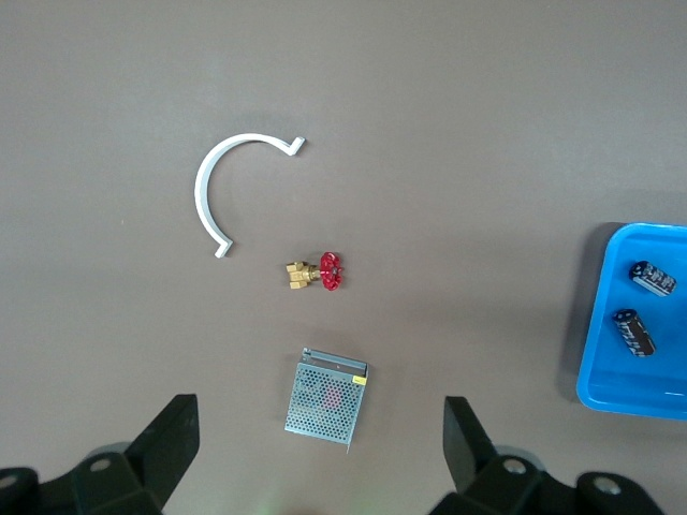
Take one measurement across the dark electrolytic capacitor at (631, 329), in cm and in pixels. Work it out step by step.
True size ≈ 6.8 cm
Edge pixels: (620, 309), (646, 355)
Size in the image = √((646 - 620)² + (355 - 309)²) = 53 px
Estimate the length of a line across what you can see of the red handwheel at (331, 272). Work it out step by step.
True size ≈ 5.0 cm
Edge pixels: (331, 252), (331, 290)
Size in the image = 290 - 252 = 38 px
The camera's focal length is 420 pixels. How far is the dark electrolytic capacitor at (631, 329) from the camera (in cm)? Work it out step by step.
Depth = focal length × true size / size in the image = 420 × 6.8 / 53 = 53.9 cm
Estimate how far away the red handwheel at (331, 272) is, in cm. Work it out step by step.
Depth = focal length × true size / size in the image = 420 × 5.0 / 38 = 55.3 cm
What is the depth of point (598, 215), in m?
0.551
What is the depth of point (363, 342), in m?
0.608
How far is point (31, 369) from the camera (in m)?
0.649
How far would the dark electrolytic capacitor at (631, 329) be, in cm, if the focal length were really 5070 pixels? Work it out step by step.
Depth = focal length × true size / size in the image = 5070 × 6.8 / 53 = 650.5 cm
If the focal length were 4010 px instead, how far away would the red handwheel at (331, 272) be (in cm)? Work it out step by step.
Depth = focal length × true size / size in the image = 4010 × 5.0 / 38 = 527.6 cm
